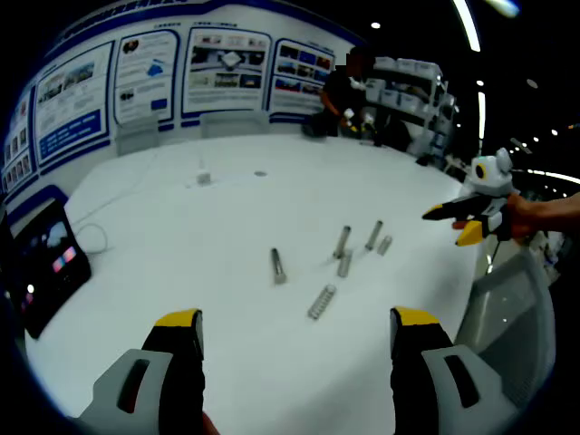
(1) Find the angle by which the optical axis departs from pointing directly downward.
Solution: 56°
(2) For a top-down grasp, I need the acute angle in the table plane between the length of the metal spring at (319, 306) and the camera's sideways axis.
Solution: 56°
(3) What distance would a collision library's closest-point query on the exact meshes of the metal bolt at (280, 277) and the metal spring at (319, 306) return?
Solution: 5.1 centimeters
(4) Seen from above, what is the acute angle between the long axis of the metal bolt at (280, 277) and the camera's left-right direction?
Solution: 78°
